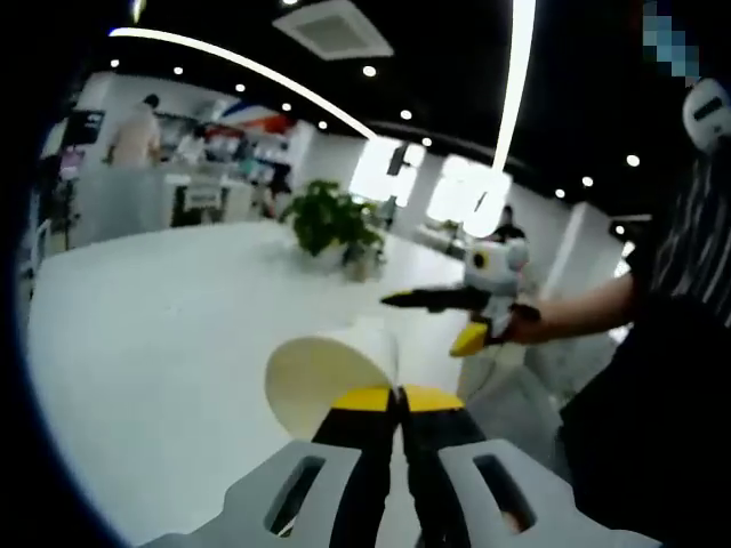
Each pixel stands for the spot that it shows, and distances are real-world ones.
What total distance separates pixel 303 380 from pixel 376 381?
0.120ft

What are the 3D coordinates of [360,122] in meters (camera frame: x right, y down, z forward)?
(-0.676, -3.476, 4.493)

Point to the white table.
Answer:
[171,331]

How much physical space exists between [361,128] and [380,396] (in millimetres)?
6034

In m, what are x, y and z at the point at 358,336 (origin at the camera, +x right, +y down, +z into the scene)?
(-0.016, 0.027, 0.119)

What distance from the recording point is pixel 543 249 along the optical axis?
15.323 feet

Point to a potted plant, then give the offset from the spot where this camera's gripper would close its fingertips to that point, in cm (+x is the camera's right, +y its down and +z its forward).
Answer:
(331,223), offset (-18.7, -23.6, 62.4)

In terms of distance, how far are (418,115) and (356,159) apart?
2.083 meters

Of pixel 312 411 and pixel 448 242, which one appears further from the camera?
pixel 448 242

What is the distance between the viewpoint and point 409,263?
1.379 metres

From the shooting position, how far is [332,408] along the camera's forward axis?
0.276ft

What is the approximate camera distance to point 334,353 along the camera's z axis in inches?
3.99

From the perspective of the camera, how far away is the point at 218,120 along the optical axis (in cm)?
312.3

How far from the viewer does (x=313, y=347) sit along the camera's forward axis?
10.3 cm

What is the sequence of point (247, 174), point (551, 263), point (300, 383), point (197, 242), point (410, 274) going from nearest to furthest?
point (300, 383) < point (197, 242) < point (410, 274) < point (247, 174) < point (551, 263)

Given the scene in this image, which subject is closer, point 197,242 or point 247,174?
point 197,242

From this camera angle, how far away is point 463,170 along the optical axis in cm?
489.0

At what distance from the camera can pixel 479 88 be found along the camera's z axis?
227.2cm

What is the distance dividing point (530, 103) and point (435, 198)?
3199 millimetres
